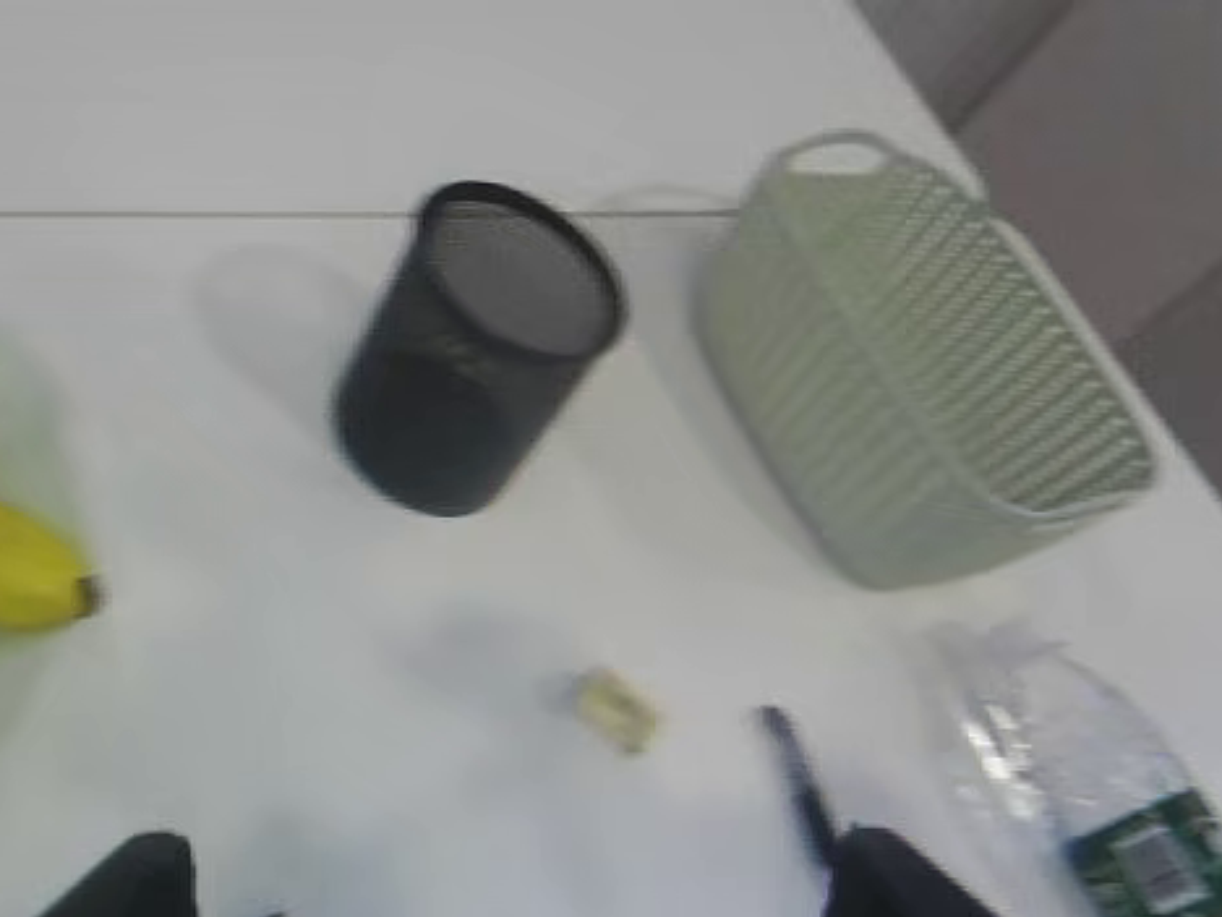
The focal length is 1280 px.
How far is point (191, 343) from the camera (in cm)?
50.6
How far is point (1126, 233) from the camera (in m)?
1.647
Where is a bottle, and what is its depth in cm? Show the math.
Pixel: (1077, 758)
Edges: (1060, 851), (1178, 761)
Size in pixels = sqrt((1178 - 1060)**2 + (851 - 761)**2) = 148 px
Real size ~ 6.2 cm
Depth = focal length * real size / size in pixels = 1280 * 6.2 / 148 = 53.6 cm
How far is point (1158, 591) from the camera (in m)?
0.708
